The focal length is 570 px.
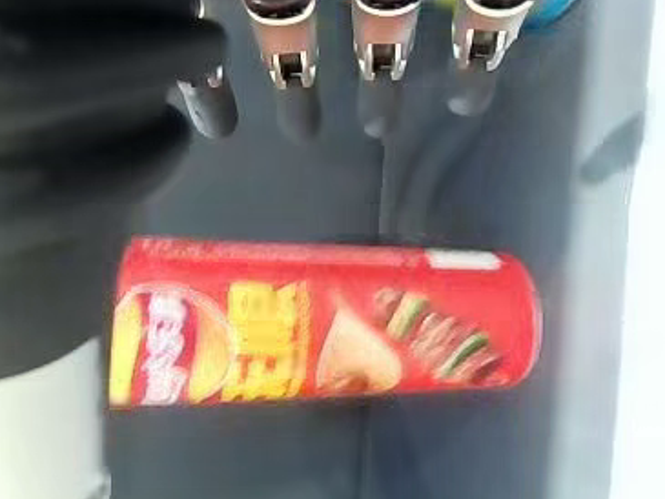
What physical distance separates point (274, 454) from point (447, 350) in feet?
0.83

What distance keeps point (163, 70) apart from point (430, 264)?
8.14 inches

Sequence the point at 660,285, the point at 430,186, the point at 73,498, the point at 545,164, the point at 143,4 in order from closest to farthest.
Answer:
the point at 143,4
the point at 73,498
the point at 660,285
the point at 545,164
the point at 430,186

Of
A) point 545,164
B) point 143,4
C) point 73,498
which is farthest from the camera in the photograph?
point 545,164

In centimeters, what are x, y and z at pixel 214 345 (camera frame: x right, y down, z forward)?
(-4.5, 3.6, 22.1)

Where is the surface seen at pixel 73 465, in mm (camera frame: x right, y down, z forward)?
(-31, 26, 73)

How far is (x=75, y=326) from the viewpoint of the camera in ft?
0.21

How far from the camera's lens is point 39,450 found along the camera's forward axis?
0.07 meters

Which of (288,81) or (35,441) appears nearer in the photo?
(35,441)

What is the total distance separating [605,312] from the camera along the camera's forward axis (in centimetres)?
23.3

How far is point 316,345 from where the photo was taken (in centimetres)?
23.2

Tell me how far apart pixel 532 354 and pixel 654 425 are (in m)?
0.06

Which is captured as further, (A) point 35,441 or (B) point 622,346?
(B) point 622,346

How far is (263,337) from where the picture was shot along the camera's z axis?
22.6 cm

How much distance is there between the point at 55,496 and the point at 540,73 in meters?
0.27

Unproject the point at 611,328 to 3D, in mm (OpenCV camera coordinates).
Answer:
(110, 31, 231)

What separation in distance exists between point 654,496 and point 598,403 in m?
0.04

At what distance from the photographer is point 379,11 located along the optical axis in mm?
117

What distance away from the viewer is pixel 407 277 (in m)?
0.24

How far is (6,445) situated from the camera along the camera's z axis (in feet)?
0.22

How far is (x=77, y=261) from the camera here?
60 millimetres

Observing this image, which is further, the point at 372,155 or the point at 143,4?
the point at 372,155

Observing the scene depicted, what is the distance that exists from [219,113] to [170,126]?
0.10m
